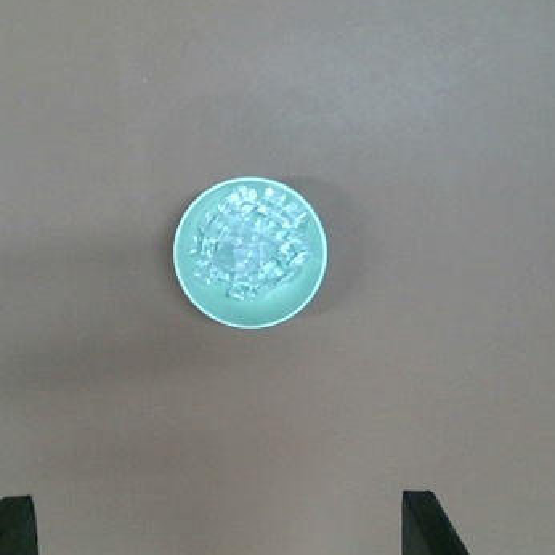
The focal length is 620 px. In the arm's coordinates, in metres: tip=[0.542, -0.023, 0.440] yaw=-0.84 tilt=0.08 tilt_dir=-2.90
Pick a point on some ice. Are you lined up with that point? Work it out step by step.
Ice: pixel (251, 241)
Going straight down, the gripper lands at: (260, 260)
Error right in the picture ≈ -0.009 m
Error up in the picture ≈ 0.017 m
Picture right, in the arm's axes = (cos(yaw), sin(yaw)) = (cos(-0.84), sin(-0.84)) = (0.667, -0.745)
Picture up, in the arm's axes = (-sin(yaw), cos(yaw)) = (0.745, 0.667)
Move = error right · picture right + error up · picture up = -0.009 · (0.667, -0.745) + 0.017 · (0.745, 0.667) = (0.007, 0.018) m
New position = tip + move = (0.542, -0.023) + (0.007, 0.018) = (0.549, -0.005) m
Length of the move = √(0.007² + 0.018²) = 0.019 m
Lined up (within 0.02 m)? 0.019 < 0.02, so yes
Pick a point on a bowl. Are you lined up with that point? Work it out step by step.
Bowl: pixel (183, 273)
Going straight down, the gripper lands at: (260, 260)
Error right in the picture ≈ -0.069 m
Error up in the picture ≈ -0.009 m
Picture right, in the arm's axes = (cos(yaw), sin(yaw)) = (cos(-0.84), sin(-0.84)) = (0.667, -0.745)
Picture up, in the arm's axes = (-sin(yaw), cos(yaw)) = (0.745, 0.667)
Move = error right · picture right + error up · picture up = -0.069 · (0.667, -0.745) + (-0.009) · (0.745, 0.667) = (-0.053, 0.045) m
New position = tip + move = (0.542, -0.023) + (-0.053, 0.045) = (0.489, 0.022) m
Length of the move = √((-0.053)² + 0.045²) = 0.070 m
Lined up (within 0.02 m)? 0.070 ≥ 0.02, so no
